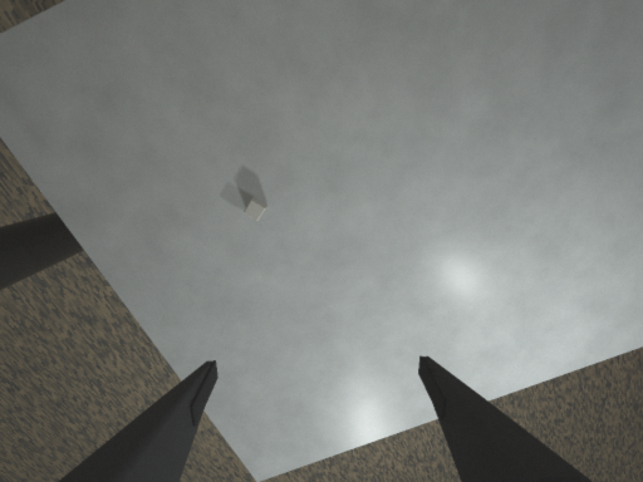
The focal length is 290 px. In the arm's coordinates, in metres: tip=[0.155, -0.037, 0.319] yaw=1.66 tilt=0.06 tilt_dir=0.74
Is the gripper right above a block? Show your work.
Block: at (255, 208)
Spot straight below the gripper: (308, 212)
Gap right in the picture ≈ -0.064 m
Gap up in the picture ≈ 0.010 m
Picture right, in the arm's axes = (cos(yaw), sin(yaw)) = (cos(1.66), sin(1.66)) = (-0.089, 0.996)
Picture up, in the arm's axes = (-sin(yaw), cos(yaw)) = (-0.996, -0.089)
Move = gap right × picture right + gap up × picture up = -0.064 × (-0.089, 0.996) + 0.010 × (-0.996, -0.089) = (-0.004, -0.065) m
Target = tip + move = (0.155, -0.037) + (-0.004, -0.065) = (0.151, -0.102) m
Distance to move = √((-0.004)² + (-0.065)²) = 0.065 m
Lined up (within 0.02 m)? 0.065 ≥ 0.02, so no
